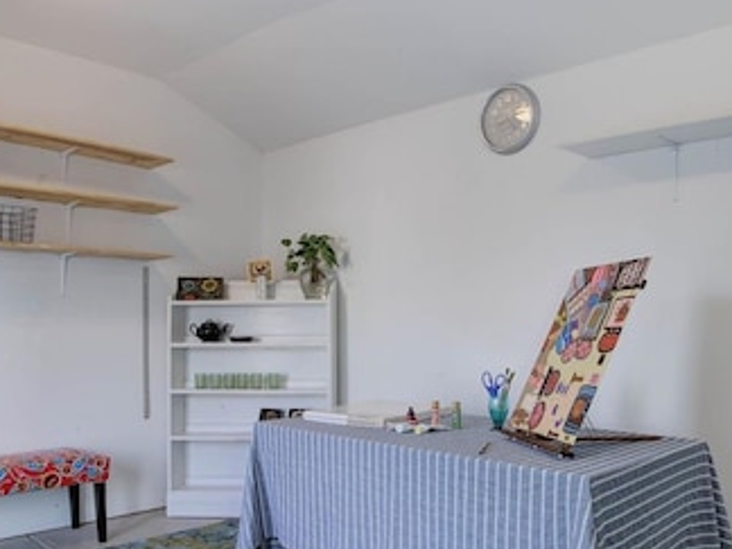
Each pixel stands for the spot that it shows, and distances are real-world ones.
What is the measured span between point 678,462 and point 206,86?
3609 mm

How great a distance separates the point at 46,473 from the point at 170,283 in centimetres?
146

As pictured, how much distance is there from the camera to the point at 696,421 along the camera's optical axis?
9.11ft

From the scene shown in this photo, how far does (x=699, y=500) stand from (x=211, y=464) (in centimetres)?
320

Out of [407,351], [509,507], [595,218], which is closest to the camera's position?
[509,507]

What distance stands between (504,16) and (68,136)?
2.30m

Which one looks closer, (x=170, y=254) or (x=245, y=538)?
(x=245, y=538)

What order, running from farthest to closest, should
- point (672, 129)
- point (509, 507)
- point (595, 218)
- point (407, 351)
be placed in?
point (407, 351)
point (595, 218)
point (672, 129)
point (509, 507)

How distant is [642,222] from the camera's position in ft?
9.88

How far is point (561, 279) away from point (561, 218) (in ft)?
0.96

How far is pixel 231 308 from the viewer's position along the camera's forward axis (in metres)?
4.71

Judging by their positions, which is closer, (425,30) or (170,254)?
(425,30)

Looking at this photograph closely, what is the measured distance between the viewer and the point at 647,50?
307 cm

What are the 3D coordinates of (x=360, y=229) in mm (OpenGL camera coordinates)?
(-18, 271, -4407)

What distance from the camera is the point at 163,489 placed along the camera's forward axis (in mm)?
4446

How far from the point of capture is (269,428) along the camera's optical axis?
2806mm

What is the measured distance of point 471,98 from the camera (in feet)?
12.4

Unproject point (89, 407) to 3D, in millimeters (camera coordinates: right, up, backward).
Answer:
(-1593, -789, -4225)

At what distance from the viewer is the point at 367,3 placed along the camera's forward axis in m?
3.40

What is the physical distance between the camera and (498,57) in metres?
3.44

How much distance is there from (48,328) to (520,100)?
2.87 meters

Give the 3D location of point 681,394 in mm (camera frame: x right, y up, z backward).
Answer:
(1346, -509, -2830)

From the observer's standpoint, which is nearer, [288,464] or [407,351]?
[288,464]
